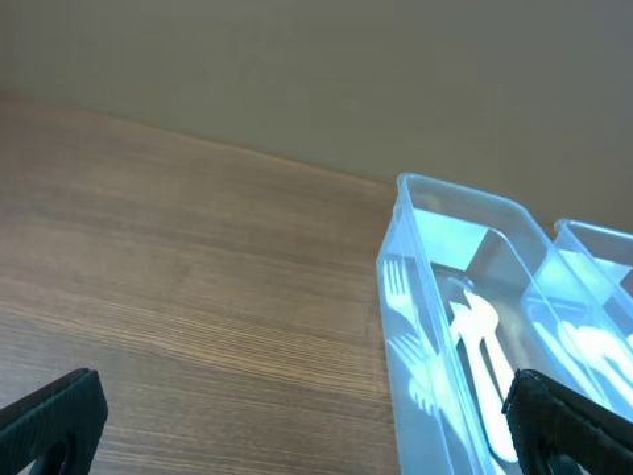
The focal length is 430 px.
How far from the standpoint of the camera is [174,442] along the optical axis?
0.803 ft

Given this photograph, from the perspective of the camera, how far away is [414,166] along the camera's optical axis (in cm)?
62.7

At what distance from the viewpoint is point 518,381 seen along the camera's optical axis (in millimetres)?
93

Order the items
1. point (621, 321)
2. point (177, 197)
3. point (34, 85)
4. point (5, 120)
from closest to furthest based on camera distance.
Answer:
point (621, 321) → point (177, 197) → point (5, 120) → point (34, 85)

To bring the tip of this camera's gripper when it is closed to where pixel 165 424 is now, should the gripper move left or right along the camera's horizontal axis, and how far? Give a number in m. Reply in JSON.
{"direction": "left", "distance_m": 0.088}

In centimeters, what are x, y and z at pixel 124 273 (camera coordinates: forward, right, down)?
(34.7, -15.7, 3.0)

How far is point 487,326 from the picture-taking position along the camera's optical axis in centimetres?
41.0

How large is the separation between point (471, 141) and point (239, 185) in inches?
12.96

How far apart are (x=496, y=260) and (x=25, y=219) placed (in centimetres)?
45.0

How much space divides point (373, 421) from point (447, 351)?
0.347 ft

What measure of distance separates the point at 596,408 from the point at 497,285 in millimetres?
400

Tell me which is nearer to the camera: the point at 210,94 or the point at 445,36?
the point at 445,36

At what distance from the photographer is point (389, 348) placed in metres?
0.338

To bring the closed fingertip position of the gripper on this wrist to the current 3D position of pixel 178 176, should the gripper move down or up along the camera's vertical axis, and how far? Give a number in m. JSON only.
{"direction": "up", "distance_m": 0.106}

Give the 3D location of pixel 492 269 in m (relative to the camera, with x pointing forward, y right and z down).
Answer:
(0.450, 0.184, 0.034)

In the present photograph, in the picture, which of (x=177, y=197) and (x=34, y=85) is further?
(x=34, y=85)

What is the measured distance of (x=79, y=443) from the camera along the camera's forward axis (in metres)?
0.085

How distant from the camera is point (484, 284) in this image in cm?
45.8

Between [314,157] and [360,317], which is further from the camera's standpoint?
[314,157]

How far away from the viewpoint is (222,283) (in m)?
0.369

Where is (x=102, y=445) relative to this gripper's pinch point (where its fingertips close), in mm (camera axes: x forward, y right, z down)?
(138, -116, 81)

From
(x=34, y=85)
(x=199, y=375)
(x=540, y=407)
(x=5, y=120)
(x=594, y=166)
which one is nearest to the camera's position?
(x=540, y=407)

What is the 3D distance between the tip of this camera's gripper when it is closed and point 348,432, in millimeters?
209

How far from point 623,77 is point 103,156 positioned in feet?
2.140

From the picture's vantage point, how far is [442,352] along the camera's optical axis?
22.3cm

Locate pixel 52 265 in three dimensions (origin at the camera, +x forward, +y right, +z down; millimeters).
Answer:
(335, -210, 23)

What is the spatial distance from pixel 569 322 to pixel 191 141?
1.613 ft
